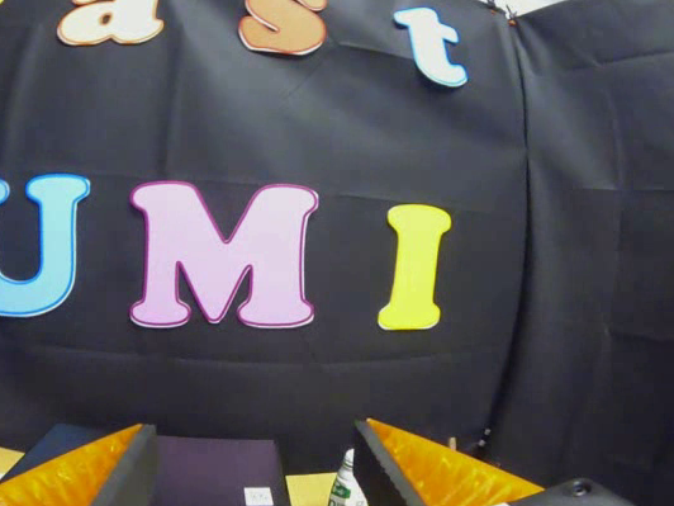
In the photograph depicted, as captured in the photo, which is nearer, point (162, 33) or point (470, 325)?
point (162, 33)

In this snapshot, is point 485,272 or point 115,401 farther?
point 485,272

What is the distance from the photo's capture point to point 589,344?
0.815 meters

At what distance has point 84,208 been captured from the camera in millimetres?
714

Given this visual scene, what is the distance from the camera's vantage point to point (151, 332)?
29.74 inches

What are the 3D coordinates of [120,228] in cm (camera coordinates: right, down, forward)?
(-42.3, -5.7, 73.9)

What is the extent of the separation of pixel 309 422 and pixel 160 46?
1016mm

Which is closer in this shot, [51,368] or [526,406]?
[51,368]

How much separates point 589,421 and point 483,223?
611mm

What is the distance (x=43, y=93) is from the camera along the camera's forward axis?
2.221ft

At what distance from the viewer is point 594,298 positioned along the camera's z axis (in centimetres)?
82.4

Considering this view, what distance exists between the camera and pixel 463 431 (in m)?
0.969

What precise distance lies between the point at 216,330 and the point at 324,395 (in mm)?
292

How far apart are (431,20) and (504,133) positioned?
393 millimetres

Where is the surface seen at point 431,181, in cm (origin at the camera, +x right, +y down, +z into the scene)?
(22.0, -18.4, 92.6)

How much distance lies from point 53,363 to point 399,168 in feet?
2.936

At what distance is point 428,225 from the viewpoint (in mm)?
924

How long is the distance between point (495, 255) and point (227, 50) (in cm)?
83.0

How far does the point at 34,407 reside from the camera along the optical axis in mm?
667

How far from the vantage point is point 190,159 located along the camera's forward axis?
77.9cm

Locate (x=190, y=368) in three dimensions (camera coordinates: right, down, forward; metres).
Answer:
(-0.291, 0.272, 0.779)
